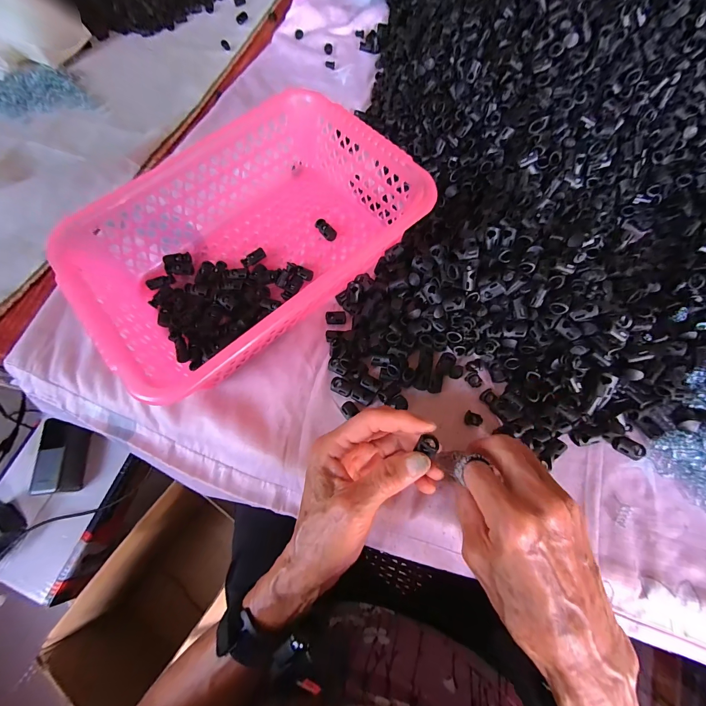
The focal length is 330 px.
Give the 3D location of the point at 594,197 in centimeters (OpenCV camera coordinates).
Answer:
(25.7, -16.5, 34.8)

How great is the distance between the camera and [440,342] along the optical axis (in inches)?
11.91

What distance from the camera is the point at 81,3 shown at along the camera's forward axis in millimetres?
547

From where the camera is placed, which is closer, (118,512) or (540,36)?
(540,36)

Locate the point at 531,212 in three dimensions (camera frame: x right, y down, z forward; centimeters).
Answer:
(16.8, -13.2, 30.8)

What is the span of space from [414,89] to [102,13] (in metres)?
0.555

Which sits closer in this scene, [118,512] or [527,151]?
[527,151]

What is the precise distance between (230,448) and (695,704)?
1.753 ft

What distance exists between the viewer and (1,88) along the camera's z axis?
0.493 m

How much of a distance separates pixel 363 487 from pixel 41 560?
695mm

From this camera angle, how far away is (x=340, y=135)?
1.144ft

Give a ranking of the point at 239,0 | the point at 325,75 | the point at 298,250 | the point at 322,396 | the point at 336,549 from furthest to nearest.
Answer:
the point at 239,0 > the point at 325,75 > the point at 298,250 > the point at 322,396 > the point at 336,549

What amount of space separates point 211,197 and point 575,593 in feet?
1.468

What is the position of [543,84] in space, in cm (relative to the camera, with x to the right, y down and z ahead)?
(19.4, -27.4, 33.5)

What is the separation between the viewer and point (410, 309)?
0.303 metres

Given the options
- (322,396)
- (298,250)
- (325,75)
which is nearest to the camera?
(322,396)

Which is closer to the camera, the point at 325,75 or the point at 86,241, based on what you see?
the point at 86,241

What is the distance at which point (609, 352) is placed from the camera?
26.0 cm

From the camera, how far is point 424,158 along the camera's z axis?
388 mm

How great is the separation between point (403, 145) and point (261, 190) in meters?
0.180

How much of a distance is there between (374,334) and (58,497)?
680mm

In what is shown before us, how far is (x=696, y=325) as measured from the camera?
0.919ft

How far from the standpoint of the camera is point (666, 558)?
9.40 inches
